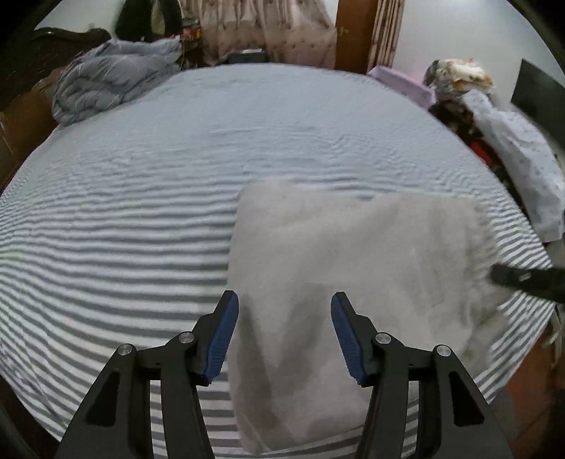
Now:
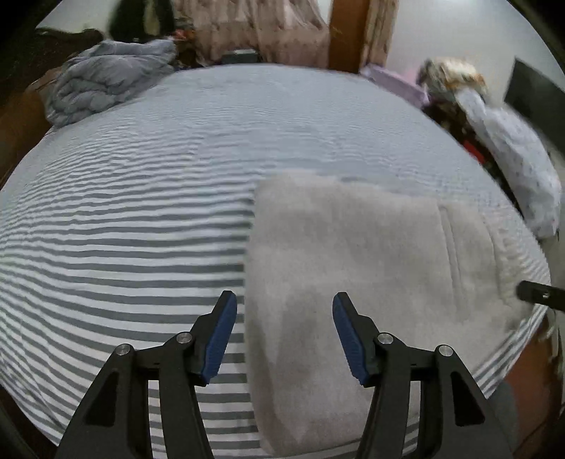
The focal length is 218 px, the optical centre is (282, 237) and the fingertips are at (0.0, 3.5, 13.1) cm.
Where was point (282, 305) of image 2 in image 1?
[274, 304]
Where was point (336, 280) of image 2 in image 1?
[328, 280]
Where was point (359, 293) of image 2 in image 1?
[354, 292]
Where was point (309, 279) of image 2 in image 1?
[301, 279]
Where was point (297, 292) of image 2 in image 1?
[289, 292]
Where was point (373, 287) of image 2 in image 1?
[367, 287]
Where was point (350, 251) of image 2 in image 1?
[342, 251]
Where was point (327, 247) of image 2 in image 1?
[318, 247]
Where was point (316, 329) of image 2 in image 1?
[309, 328]
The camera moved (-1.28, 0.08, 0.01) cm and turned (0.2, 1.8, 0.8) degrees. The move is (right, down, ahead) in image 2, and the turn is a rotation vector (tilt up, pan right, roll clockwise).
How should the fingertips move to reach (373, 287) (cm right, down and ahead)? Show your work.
In image 1: (367, 287)
Lens distortion: too large to triangulate
Estimated depth: about 15.9 cm
Right of the camera: about 7.2 cm
Down from the camera: about 3.9 cm
From the fingertips = (right, down, depth) - fingertips = (7.2, 3.9, 15.9) - (0.0, 3.5, 13.1) = (7.2, 0.4, 2.8) cm
Would closing now pinch that exact spot? no
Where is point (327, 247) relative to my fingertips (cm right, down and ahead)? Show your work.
In image 1: (318, 247)
Lens distortion: small
With the camera's turn undone = (318, 247) rotated by (-0.2, -1.8, -0.8) degrees = (311, 247)
Parallax in x = 311 - 327 = -16 px
Pixels from centre = 311 - 282 = 29 px
Depth = (focal length * move right - pixels from centre * move ahead) / parallax = (218 * (-1.28) - 29 * 0.01) / (-16) = (-279.04 - 0.29) / (-16) = -279.33 / (-16) = 17.5 cm
Right of the camera = (x - centre x) * depth / focal length = (327 - 282) * 17.5 / 218 = 3.6 cm
Down from the camera = (y - centre y) * depth / focal length = (247 - 237) * 17.5 / 218 = 0.8 cm
From the fingertips = (right, down, depth) - fingertips = (3.6, 0.8, 17.5) - (0.0, 3.5, 13.1) = (3.6, -2.7, 4.4) cm
Would closing now pinch that exact spot? no
